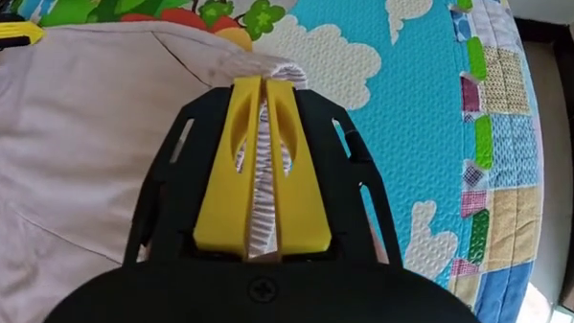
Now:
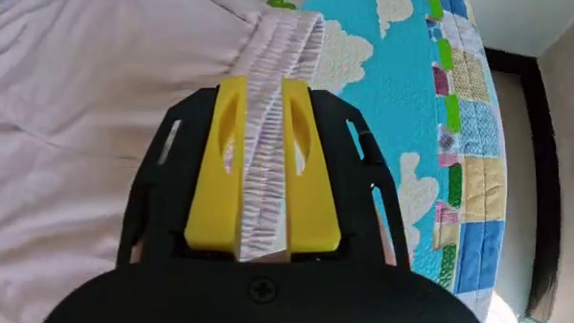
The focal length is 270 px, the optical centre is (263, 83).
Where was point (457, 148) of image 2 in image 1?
[486, 181]
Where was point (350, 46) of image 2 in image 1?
[351, 58]
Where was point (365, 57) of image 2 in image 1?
[371, 72]
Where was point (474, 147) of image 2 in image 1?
[508, 176]
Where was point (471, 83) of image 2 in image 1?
[507, 90]
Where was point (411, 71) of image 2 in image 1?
[432, 86]
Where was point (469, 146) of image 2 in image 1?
[501, 176]
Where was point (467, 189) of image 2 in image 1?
[493, 232]
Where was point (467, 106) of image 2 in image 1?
[501, 123]
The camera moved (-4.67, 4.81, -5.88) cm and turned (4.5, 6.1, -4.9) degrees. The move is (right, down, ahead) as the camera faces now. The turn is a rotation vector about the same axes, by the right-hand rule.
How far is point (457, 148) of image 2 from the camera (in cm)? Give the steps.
Match in image 1: (486, 181)
Lens distortion: too large to triangulate
Estimated depth ≈ 24.6 cm
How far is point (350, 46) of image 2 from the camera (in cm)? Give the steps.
Match in image 1: (351, 58)
Lens distortion: small
Without the rotation = (351, 58) rotated by (-4.5, -6.1, 4.9) degrees = (321, 86)
Parallax in y = 86 - 46 = 40 px
Pixels from centre = 86 - 83 = 3 px
Depth = (focal length * move down - pixels from centre * move ahead) / parallax = (270 * 4.81 - 3 * (-5.88)) / 40 = (1298.7 - (-17.64)) / 40 = 1316.34 / 40 = 32.9 cm
